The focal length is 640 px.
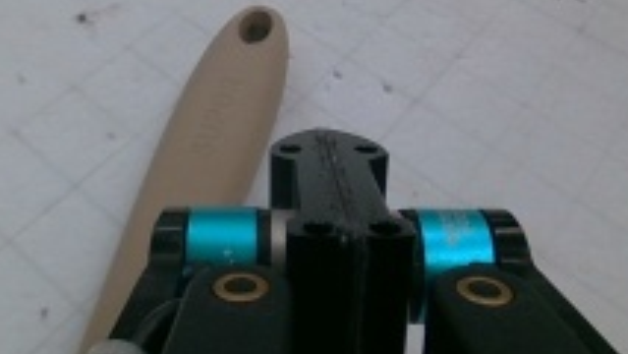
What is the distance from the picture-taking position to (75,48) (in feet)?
0.566

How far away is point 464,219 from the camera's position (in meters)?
0.081

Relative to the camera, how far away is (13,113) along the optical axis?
158 millimetres

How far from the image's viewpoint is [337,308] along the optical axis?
0.075 m

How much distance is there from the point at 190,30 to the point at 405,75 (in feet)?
0.205

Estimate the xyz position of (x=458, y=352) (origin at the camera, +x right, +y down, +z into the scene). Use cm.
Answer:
(1.4, 1.7, 6.3)

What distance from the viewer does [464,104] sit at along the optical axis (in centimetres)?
17.9

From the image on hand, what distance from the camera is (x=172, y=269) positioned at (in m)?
0.076

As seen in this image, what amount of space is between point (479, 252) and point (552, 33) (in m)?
0.141

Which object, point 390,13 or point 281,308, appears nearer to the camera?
point 281,308

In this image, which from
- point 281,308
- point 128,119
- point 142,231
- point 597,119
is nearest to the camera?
point 281,308

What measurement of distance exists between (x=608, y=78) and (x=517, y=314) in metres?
0.148

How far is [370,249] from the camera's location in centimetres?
7.3

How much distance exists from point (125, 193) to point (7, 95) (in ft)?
0.146

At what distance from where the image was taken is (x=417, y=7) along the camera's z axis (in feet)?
0.651

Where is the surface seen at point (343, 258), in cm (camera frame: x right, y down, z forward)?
(0.3, 0.9, 7.3)

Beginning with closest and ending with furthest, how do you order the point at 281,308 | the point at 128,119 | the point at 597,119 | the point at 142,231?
1. the point at 281,308
2. the point at 142,231
3. the point at 128,119
4. the point at 597,119

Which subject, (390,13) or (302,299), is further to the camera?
(390,13)

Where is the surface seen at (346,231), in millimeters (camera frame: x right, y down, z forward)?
(4, 6, 74)

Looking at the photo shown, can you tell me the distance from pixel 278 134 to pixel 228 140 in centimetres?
2.8

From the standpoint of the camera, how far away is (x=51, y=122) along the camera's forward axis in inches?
6.22

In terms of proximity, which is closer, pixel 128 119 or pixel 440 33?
pixel 128 119
